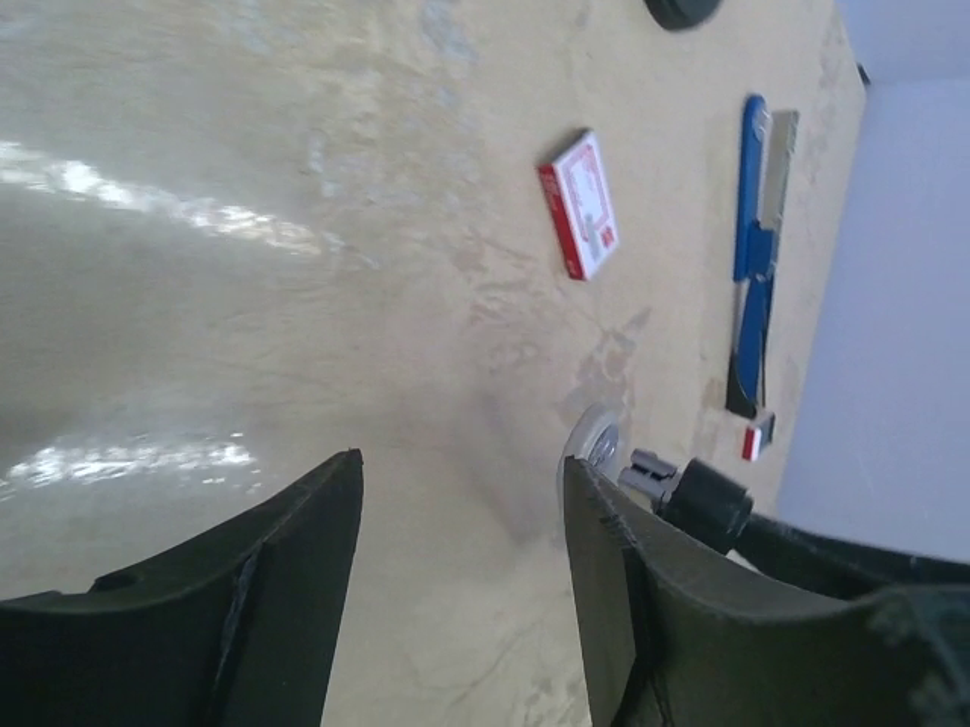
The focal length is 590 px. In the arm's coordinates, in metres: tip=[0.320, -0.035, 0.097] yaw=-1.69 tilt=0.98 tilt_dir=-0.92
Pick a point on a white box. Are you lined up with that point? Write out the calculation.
White box: at (573, 177)
Going straight down, the gripper lands at: (281, 398)
Error right in the image ≈ 0.157 m
Error up in the image ≈ 0.084 m
Image right, in the arm's axes = (cos(yaw), sin(yaw)) = (cos(-1.69), sin(-1.69)) = (-0.119, -0.993)
Image up, in the arm's axes = (-sin(yaw), cos(yaw)) = (0.993, -0.119)
Move = error right × image right + error up × image up = 0.157 × (-0.119, -0.993) + 0.084 × (0.993, -0.119) = (0.065, -0.166) m
Target = tip + move = (0.320, -0.035) + (0.065, -0.166) = (0.385, -0.201) m
Length of the move = √(0.065² + (-0.166)²) = 0.178 m
Lined up (within 0.02 m)? 0.178 ≥ 0.02, so no
